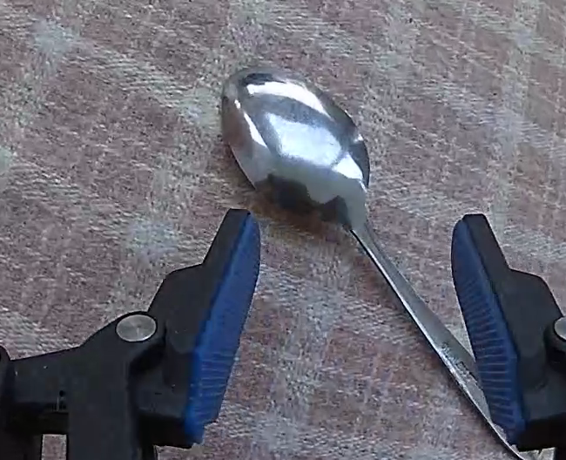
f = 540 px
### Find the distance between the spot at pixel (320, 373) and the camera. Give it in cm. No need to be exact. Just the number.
15

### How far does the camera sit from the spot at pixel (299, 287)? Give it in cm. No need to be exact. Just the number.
15

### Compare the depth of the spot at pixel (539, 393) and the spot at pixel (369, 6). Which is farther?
spot at pixel (369, 6)

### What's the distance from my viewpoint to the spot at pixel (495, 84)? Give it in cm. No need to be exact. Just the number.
17

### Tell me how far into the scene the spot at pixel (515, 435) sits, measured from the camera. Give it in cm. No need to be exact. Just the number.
7

